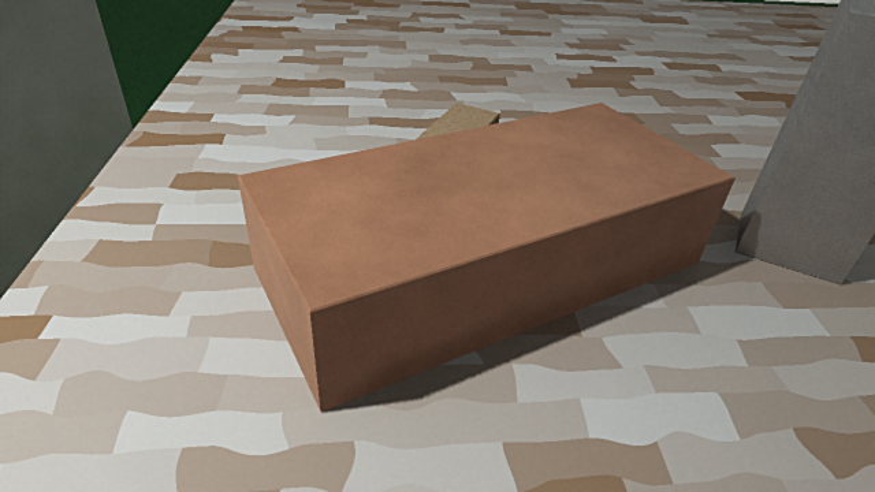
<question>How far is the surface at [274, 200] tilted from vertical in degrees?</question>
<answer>roughly 90 degrees</answer>
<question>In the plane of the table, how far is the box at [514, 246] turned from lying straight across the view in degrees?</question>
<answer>roughly 29 degrees</answer>
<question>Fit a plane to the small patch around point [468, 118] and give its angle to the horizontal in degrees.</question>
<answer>roughly 0 degrees</answer>
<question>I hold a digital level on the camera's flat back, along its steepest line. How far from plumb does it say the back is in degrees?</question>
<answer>roughly 37 degrees</answer>
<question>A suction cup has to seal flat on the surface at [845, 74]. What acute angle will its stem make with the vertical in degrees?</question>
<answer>roughly 90 degrees</answer>
